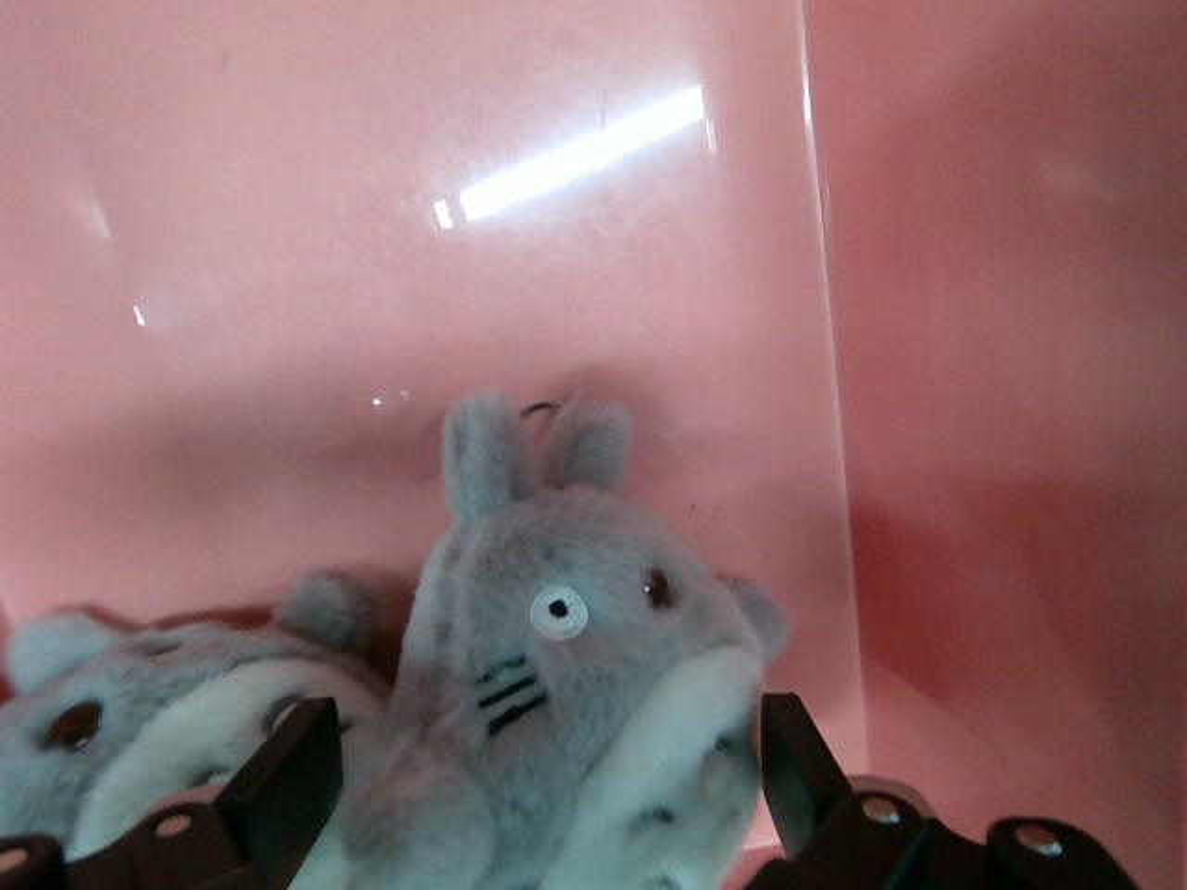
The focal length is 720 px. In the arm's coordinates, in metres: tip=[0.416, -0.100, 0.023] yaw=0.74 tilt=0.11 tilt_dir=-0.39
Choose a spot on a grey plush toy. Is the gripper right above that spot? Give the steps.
Grey plush toy: pixel (566, 724)
Where the gripper would land: (550, 709)
Offset right in the picture ≈ 0.003 m
Offset up in the picture ≈ 0.019 m, ignoring height (the point only appears below the landing spot because of the viewpoint)
Picture right, in the arm's axes = (cos(yaw), sin(yaw)) = (cos(0.74), sin(0.74)) = (0.738, 0.674)
Picture up, in the arm's axes = (-sin(yaw), cos(yaw)) = (-0.674, 0.738)
Move = offset right * picture right + offset up * picture up = 0.003 * (0.738, 0.674) + 0.019 * (-0.674, 0.738) = (-0.011, 0.016) m
Goal = tip + move = (0.416, -0.100) + (-0.011, 0.016) = (0.405, -0.084) m
Distance to move = sqrt((-0.011)^2 + 0.016^2) = 0.019 m
Lined up (within 0.02 m)? 0.019 < 0.02, so yes
